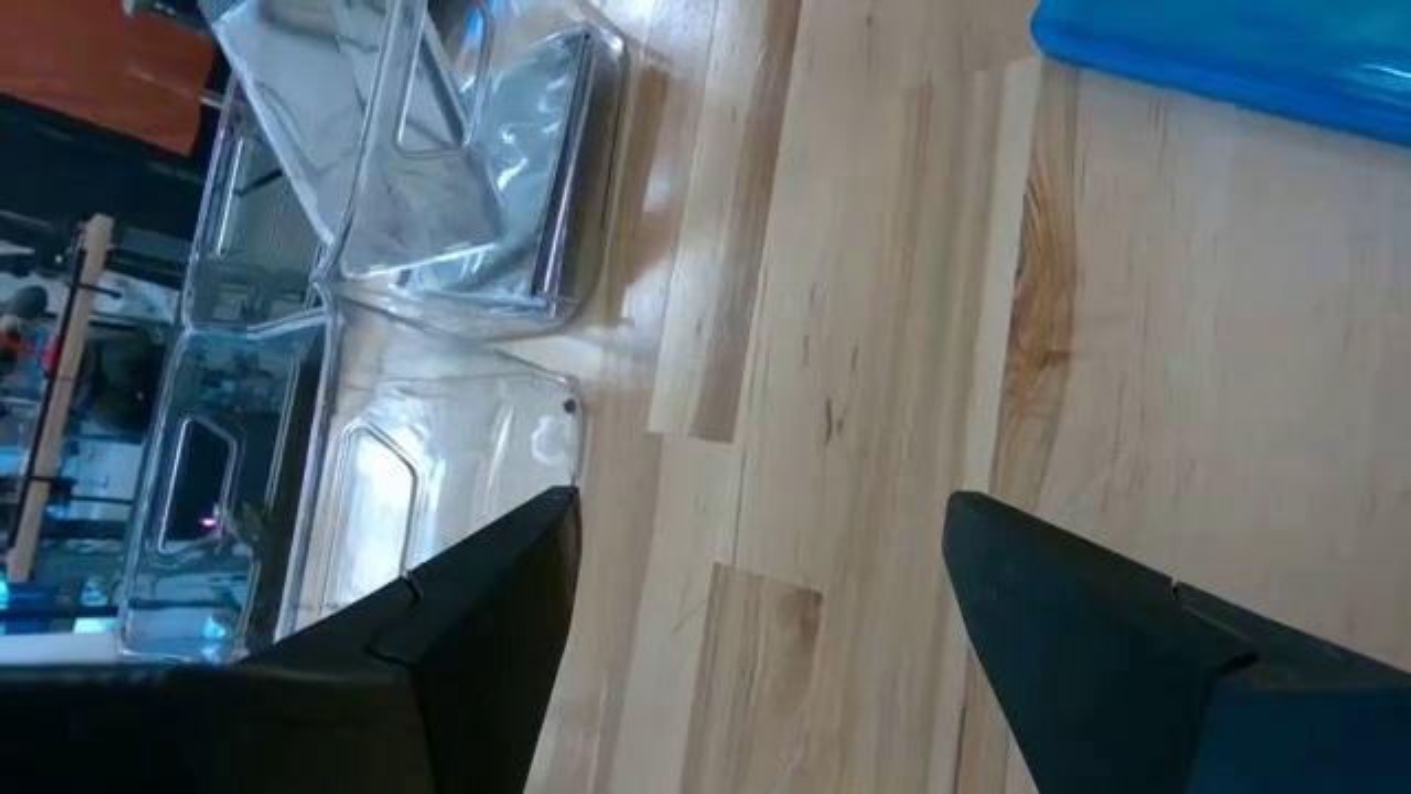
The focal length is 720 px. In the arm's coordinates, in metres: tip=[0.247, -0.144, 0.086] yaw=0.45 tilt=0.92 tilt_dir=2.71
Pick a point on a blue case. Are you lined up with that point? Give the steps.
Blue case: at (1301, 58)
Going straight down, the gripper lands at: (993, 569)
Gap right in the picture ≈ 0.081 m
Gap up in the picture ≈ 0.101 m
Picture right, in the arm's axes = (cos(yaw), sin(yaw)) = (cos(0.45), sin(0.45)) = (0.900, 0.435)
Picture up, in the arm's axes = (-sin(yaw), cos(yaw)) = (-0.435, 0.900)
Move = gap right * picture right + gap up * picture up = 0.081 * (0.900, 0.435) + 0.101 * (-0.435, 0.900) = (0.029, 0.126) m
Target = tip + move = (0.247, -0.144) + (0.029, 0.126) = (0.276, -0.018) m
Distance to move = sqrt(0.029^2 + 0.126^2) = 0.129 m
Lined up (within 0.02 m)? 0.129 >= 0.02, so no
